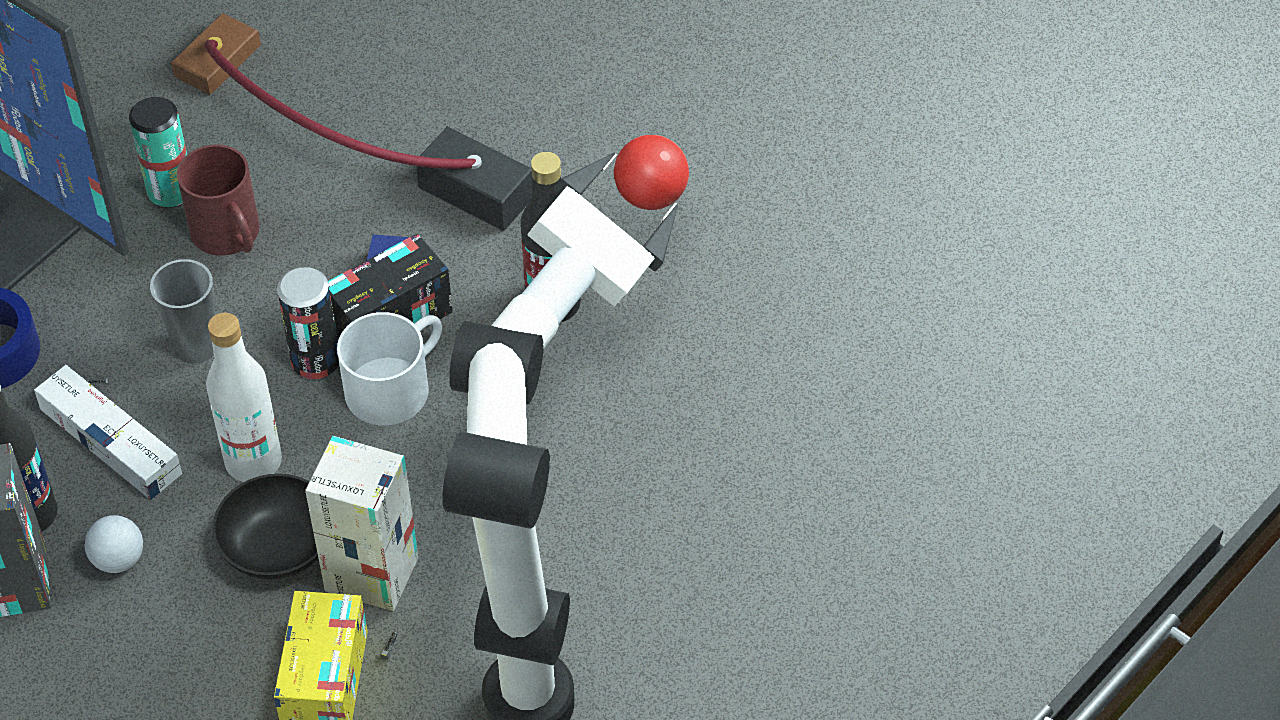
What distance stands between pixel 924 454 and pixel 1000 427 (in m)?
0.089

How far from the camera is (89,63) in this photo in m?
3.060

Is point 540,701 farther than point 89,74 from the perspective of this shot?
No

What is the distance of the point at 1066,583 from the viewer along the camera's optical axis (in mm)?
2625

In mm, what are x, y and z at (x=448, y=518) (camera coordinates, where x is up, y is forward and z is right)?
(-163, 2676, -197)

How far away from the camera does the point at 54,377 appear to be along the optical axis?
2740 millimetres

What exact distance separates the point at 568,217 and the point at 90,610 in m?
0.624

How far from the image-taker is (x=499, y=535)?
2.203 metres

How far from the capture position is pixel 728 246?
2889 mm

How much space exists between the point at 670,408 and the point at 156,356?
55.8cm

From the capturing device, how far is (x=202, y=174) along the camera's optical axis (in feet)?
9.450

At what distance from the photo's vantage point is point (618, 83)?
9.962 ft

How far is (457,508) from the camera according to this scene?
215.5 centimetres

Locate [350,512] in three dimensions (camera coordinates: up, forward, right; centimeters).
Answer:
(-14.6, 248.1, -27.6)

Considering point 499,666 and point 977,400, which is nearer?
point 499,666

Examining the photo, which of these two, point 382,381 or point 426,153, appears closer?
point 382,381

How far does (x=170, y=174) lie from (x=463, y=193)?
12.78 inches
